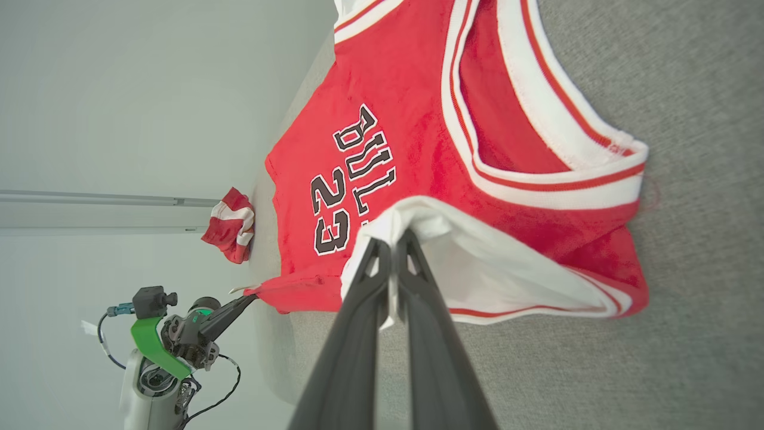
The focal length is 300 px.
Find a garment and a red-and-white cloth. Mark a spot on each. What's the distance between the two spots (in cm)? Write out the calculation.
Garment: pixel (446, 117), depth: about 18.8 cm
Red-and-white cloth: pixel (229, 233), depth: about 59.0 cm
Gap in the image plane: about 36.4 cm
Depth gap = 59.0 - 18.8 = 40.2 cm
Straight-line distance = sqrt(gap in the image plane^2 + depth gap^2) = sqrt(36.4^2 + 40.2^2) = 54.2 cm
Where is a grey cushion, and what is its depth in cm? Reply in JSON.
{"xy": [659, 369], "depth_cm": 11.6}
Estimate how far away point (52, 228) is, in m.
0.87
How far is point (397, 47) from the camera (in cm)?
22.1
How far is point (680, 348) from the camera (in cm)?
11.0
